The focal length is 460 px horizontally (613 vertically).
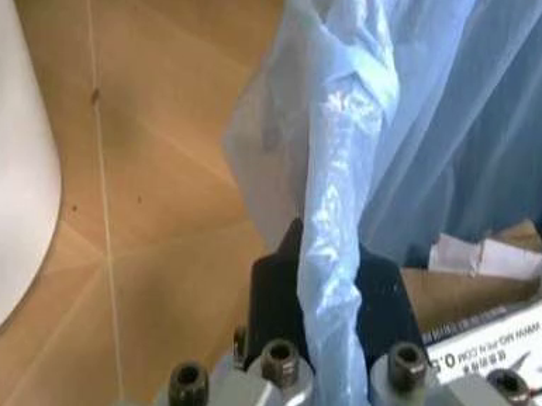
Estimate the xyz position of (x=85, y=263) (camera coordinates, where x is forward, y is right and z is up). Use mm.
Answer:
(500, -203, -50)

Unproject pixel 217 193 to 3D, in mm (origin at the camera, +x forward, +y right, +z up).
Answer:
(557, -64, 8)

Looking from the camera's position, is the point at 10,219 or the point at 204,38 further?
the point at 204,38

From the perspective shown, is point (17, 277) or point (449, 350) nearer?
point (449, 350)

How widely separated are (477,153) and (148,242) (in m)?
0.40

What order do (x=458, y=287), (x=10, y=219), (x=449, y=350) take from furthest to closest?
(x=10, y=219) → (x=458, y=287) → (x=449, y=350)

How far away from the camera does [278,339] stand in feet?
0.34

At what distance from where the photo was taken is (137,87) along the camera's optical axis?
24.53 inches

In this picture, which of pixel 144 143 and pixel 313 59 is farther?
pixel 144 143

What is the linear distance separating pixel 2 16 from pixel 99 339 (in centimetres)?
23.7

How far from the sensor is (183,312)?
0.48 meters

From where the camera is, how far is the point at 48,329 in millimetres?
461

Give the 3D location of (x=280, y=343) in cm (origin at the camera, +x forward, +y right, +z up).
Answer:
(9.7, 0.2, -2.3)

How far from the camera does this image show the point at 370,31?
0.11 m

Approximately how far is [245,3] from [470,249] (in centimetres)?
59.3

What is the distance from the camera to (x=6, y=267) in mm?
434

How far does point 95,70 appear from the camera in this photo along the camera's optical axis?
24.82 inches

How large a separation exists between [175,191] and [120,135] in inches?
3.84

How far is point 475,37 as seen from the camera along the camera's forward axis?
0.546 ft

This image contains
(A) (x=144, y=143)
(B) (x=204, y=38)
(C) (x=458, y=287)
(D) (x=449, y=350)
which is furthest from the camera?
(B) (x=204, y=38)

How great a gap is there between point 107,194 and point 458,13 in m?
0.47

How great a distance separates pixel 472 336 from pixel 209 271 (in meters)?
0.39

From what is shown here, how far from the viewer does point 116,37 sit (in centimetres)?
66.4
